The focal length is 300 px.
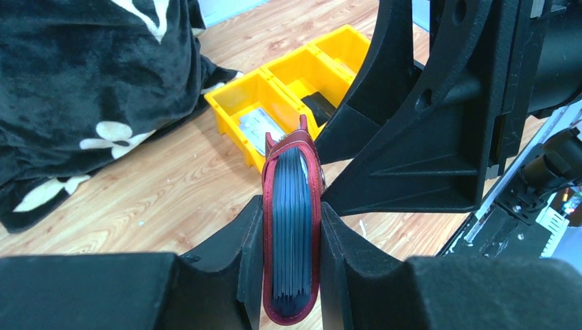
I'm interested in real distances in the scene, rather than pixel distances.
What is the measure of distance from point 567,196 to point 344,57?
0.526 metres

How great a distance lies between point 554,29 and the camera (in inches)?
4.83

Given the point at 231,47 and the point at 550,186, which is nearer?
the point at 550,186

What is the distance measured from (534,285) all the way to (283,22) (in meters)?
0.818

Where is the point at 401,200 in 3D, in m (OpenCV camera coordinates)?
(0.056, 0.017, 0.157)

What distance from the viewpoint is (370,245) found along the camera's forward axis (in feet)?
0.297

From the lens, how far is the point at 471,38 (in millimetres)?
100

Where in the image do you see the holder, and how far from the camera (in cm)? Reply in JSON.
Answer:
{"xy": [291, 207], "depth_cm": 12.2}

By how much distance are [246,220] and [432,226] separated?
475 mm

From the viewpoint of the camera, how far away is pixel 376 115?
0.188 m

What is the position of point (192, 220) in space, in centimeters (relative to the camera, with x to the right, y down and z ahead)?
(-16.9, 8.5, 48.0)

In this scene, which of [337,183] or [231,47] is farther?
[231,47]

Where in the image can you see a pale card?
(259, 135)

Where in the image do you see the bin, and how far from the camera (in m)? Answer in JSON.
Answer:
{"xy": [236, 111], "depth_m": 0.583}

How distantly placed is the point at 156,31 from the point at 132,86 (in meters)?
0.083

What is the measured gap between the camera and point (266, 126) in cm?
57.8

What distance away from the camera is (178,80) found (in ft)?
1.554

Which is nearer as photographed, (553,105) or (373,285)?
(373,285)

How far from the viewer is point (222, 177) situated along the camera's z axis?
0.523 metres

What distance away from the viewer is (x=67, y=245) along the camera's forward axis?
44.5 cm
